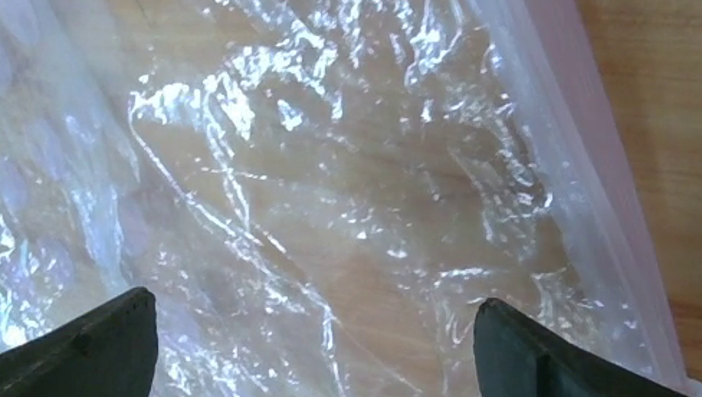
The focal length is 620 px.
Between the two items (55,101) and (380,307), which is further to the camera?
(55,101)

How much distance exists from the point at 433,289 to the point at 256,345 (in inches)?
3.13

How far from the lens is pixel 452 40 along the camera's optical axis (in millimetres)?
147

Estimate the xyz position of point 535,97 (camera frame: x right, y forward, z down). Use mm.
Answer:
(42, 142, -23)

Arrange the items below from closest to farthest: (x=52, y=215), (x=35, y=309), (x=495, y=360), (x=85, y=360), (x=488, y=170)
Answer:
(x=85, y=360), (x=495, y=360), (x=488, y=170), (x=52, y=215), (x=35, y=309)

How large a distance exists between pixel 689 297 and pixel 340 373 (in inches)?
4.31

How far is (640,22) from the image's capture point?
12.7 centimetres

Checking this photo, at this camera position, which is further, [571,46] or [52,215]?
[52,215]

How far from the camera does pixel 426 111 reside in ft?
0.51

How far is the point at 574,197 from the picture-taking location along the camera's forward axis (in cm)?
14.5

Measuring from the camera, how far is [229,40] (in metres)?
0.18

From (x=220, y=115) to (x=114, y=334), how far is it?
3.56 inches

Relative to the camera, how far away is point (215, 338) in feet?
0.76

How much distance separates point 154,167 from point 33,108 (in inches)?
2.53

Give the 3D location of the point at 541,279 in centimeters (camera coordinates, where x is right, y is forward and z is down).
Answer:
(4.8, 15.6, 2.1)

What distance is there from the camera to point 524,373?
10.6cm

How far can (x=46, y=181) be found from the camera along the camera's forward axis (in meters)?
0.25

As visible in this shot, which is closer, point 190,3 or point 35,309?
point 190,3

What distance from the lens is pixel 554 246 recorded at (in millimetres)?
152

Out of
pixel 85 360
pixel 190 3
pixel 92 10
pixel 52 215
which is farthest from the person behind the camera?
pixel 52 215

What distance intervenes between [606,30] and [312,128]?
80 millimetres

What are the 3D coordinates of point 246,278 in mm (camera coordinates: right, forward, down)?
(-36, 211, 28)

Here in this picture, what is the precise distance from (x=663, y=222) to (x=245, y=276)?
0.13m
